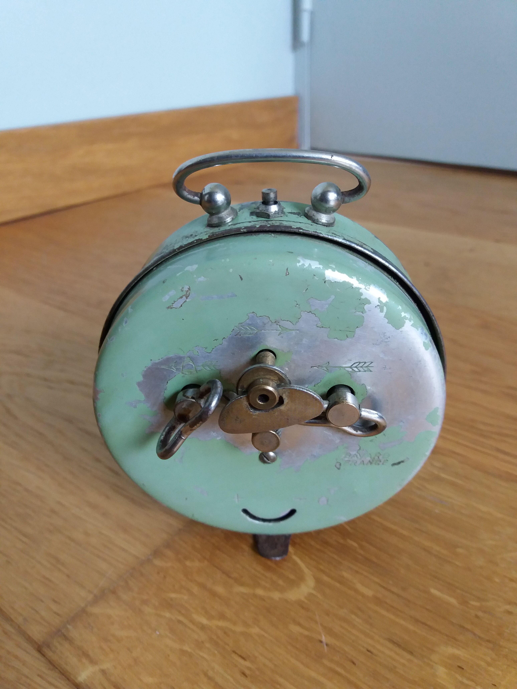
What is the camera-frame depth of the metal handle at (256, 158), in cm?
13.2
